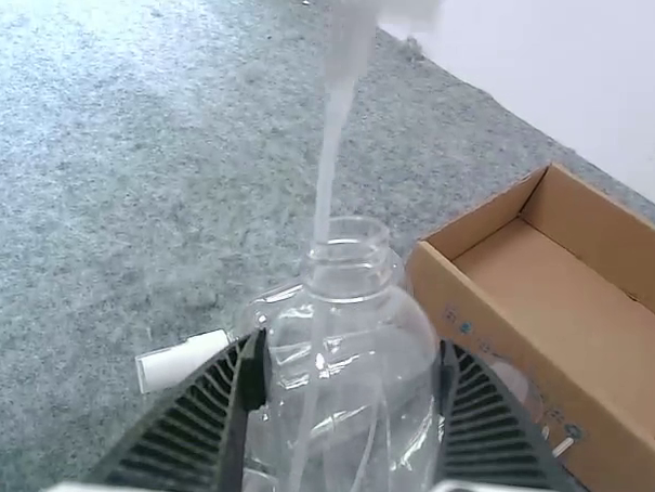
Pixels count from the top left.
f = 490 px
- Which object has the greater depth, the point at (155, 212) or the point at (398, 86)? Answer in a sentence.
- In terms of distance to the camera, between the point at (155, 212) and the point at (398, 86) the larger belongs to the point at (398, 86).
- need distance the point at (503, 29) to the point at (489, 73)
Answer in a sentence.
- As the crow flies, the point at (503, 29) to the point at (489, 73) is 0.042m.
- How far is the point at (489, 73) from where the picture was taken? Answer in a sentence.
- The scene depth at the point at (489, 73) is 0.496m.
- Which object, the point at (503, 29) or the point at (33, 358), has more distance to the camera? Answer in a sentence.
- Of the point at (503, 29) and the point at (33, 358), the more distant from the viewpoint is the point at (503, 29).
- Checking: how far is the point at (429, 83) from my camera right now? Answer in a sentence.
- Along the camera's viewing axis, the point at (429, 83) is 0.497m out.
